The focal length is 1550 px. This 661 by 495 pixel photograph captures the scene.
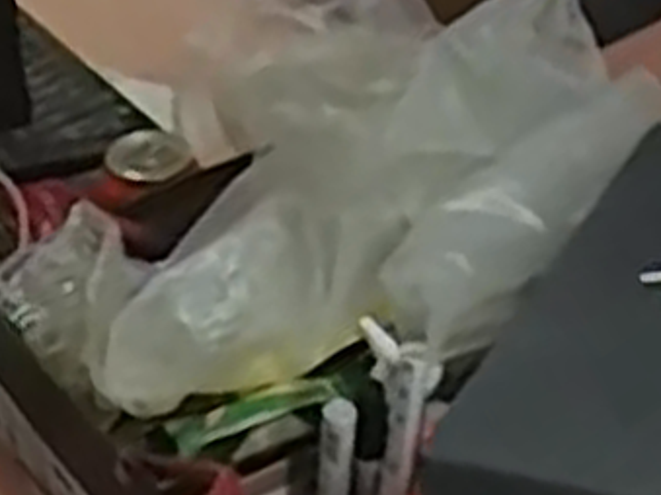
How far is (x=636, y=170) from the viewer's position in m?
0.771

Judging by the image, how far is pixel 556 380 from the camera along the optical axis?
0.646 meters

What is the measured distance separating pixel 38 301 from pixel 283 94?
0.211 meters

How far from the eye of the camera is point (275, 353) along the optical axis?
2.519 feet

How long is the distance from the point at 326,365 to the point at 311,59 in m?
0.235

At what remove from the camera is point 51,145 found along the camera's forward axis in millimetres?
1077

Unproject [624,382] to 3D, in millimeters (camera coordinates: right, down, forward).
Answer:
(117, 55, 637)

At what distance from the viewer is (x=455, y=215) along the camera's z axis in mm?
757

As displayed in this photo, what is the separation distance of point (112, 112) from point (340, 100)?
0.275m

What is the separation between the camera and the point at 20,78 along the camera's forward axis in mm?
1145

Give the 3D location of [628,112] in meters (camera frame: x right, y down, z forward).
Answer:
(0.152, -0.069, 0.821)

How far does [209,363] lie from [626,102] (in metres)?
0.258

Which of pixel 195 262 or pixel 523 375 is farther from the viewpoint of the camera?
pixel 195 262

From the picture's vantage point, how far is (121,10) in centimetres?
112.3

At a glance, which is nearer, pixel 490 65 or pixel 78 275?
pixel 490 65

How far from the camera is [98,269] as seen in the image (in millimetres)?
781

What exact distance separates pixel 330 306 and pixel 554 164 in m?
0.133

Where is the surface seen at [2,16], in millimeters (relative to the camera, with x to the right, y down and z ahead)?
(-234, -165, 1097)

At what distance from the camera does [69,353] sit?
0.769 m

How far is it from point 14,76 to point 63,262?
0.391m
